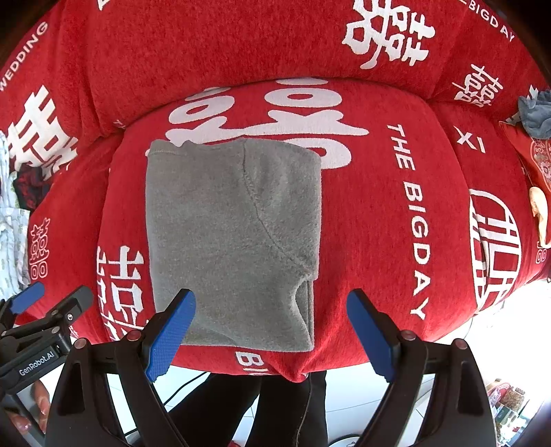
**Question:** Where in the image do you see the folded grey garment, and how far from the camera (in mm)? Write "can't see it" for anything that's not in the picture.
**Answer:** x=234, y=237, 230 mm

